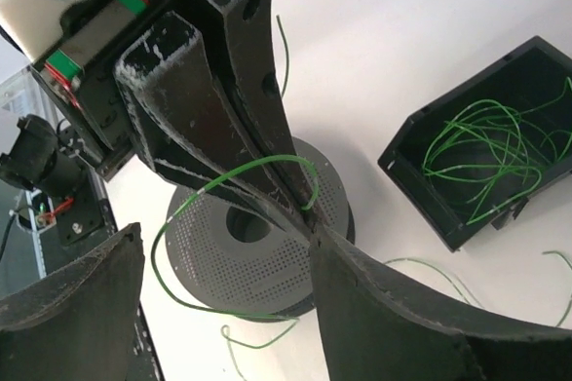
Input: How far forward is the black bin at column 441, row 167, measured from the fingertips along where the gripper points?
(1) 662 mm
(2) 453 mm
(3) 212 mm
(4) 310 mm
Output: 3
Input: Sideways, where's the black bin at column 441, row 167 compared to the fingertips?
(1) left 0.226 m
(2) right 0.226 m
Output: 2
